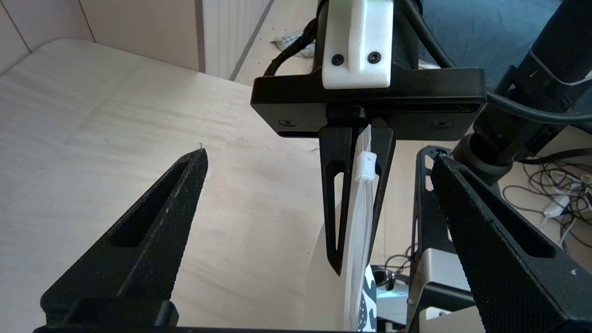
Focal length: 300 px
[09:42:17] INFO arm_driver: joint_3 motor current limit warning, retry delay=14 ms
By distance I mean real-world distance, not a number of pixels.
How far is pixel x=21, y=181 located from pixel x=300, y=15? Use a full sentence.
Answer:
As the crow flies, pixel x=21, y=181 to pixel x=300, y=15 is 1964 millimetres.
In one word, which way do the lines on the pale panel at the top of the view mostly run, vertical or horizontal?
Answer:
Vertical
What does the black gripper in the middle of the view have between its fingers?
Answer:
A thin white object
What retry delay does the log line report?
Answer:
14 ms
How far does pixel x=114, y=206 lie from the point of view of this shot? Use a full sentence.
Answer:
The depth at pixel x=114, y=206 is 241 millimetres.
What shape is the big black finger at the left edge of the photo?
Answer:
It is roughly triangular, tapering to a point at the top.
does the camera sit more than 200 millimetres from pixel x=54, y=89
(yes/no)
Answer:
yes
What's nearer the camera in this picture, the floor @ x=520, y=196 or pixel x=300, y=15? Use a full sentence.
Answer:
Of the floor @ x=520, y=196 and pixel x=300, y=15, the lower depth value goes to the floor @ x=520, y=196.
